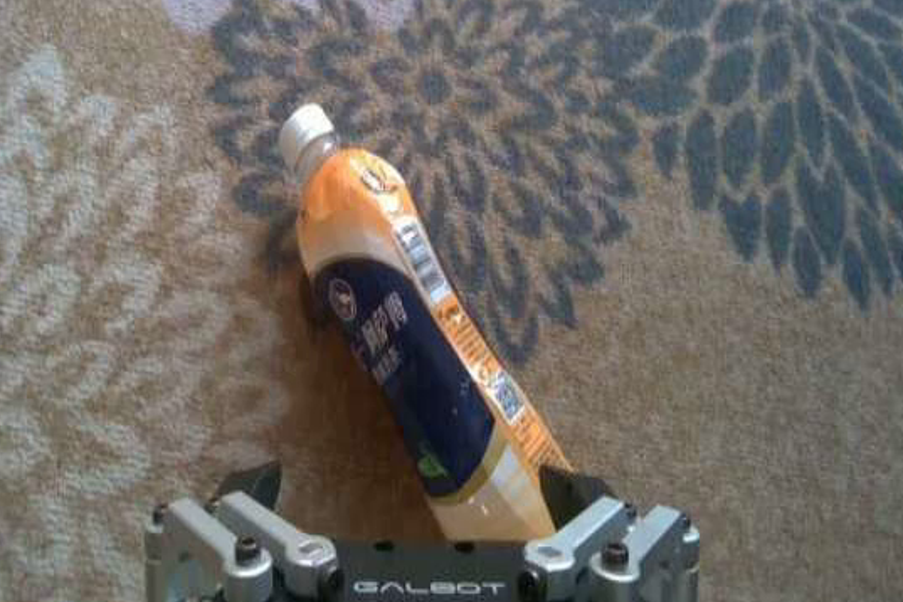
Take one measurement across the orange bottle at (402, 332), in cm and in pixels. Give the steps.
Real size ≈ 5.4 cm
Edges: (357, 359), (457, 301)
Size in the image = sqrt((457 - 357)^2 + (359 - 301)^2) = 116 px
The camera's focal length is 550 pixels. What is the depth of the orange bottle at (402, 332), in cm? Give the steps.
Depth = focal length * real size / size in the image = 550 * 5.4 / 116 = 25.6 cm
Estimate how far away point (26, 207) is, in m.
0.30
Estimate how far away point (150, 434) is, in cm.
28.0
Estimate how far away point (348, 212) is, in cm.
26.8
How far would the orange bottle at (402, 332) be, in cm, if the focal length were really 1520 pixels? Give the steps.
Depth = focal length * real size / size in the image = 1520 * 5.4 / 116 = 70.8 cm
